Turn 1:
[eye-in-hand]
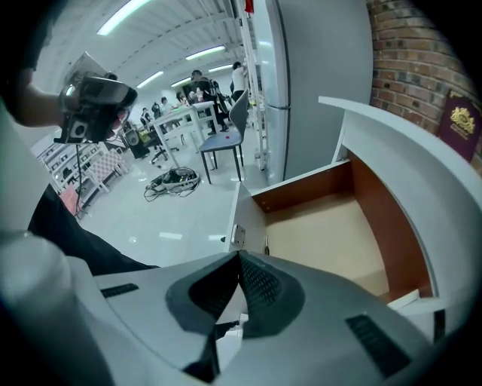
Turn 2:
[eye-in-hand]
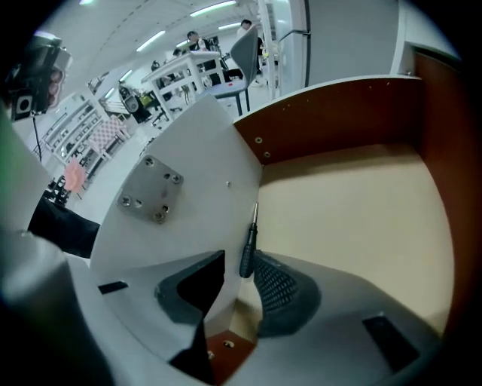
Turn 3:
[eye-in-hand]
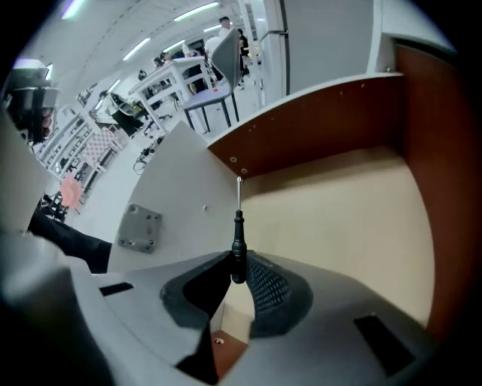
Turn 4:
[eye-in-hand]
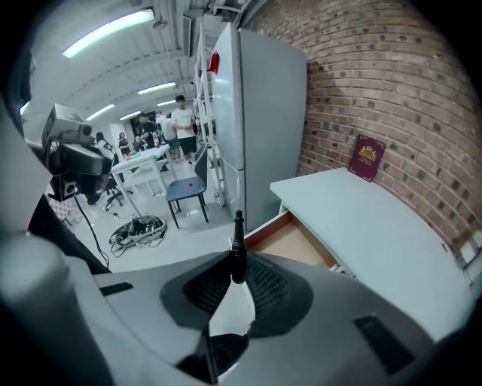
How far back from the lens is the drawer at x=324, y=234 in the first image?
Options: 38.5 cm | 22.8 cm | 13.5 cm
22.8 cm
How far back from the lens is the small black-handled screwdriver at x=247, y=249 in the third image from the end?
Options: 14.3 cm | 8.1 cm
14.3 cm
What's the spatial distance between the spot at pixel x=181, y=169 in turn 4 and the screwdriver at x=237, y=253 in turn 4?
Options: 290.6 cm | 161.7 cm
290.6 cm
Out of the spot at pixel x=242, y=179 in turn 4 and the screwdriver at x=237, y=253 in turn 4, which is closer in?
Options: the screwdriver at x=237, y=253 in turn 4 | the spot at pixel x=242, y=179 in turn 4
the screwdriver at x=237, y=253 in turn 4
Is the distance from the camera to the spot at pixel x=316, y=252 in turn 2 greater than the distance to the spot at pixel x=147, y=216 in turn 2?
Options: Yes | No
Yes
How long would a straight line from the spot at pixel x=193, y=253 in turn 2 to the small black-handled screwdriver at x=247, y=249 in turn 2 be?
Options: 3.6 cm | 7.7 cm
7.7 cm
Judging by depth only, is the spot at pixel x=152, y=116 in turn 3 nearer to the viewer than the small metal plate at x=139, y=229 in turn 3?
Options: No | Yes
No
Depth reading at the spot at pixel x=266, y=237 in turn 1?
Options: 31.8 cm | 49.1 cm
31.8 cm
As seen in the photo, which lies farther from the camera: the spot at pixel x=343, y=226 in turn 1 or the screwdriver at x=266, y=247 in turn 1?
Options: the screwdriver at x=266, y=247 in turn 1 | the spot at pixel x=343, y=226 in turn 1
the screwdriver at x=266, y=247 in turn 1
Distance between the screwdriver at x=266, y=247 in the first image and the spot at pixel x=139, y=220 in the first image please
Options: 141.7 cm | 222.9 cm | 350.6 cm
141.7 cm
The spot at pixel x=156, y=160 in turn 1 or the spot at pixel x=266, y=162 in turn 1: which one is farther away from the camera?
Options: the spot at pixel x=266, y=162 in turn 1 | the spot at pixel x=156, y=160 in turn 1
the spot at pixel x=156, y=160 in turn 1
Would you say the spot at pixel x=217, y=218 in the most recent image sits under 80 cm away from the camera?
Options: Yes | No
No
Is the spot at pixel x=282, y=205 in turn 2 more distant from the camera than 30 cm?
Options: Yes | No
No
